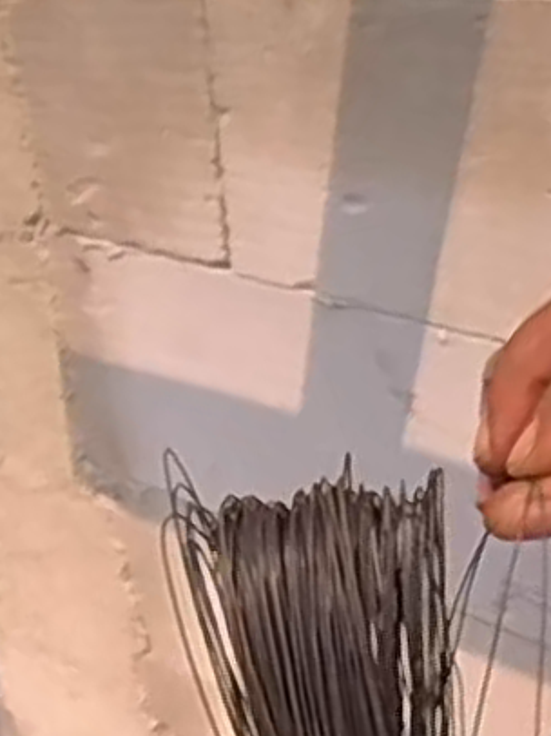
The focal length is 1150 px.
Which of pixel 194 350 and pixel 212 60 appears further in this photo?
pixel 194 350

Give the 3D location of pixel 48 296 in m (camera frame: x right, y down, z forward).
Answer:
(-0.162, -0.051, 0.814)

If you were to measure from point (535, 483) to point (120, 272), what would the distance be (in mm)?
534

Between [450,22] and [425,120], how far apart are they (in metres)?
0.050

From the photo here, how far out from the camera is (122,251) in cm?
74.6

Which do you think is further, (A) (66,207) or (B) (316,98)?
(A) (66,207)

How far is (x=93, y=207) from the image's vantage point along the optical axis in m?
0.745

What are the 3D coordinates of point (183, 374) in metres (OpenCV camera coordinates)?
(-0.061, 0.004, 0.766)

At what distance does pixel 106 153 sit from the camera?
715 mm

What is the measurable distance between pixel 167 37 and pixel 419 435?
26.5cm

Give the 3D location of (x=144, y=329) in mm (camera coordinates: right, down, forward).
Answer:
(-88, -26, 770)

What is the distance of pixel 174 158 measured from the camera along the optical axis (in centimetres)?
68.1

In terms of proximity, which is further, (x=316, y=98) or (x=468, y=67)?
(x=316, y=98)

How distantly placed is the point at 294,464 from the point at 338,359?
100mm

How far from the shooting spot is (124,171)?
0.713 m

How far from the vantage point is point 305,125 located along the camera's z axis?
24.37 inches

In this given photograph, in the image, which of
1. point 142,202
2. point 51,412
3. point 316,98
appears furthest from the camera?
point 51,412

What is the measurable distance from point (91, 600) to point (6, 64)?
45.2 cm

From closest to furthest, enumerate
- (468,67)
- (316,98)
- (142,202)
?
(468,67), (316,98), (142,202)

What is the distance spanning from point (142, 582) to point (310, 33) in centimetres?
49.8

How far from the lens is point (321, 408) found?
70.9cm

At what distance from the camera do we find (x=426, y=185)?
593 millimetres

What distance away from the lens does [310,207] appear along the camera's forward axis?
64.2 cm
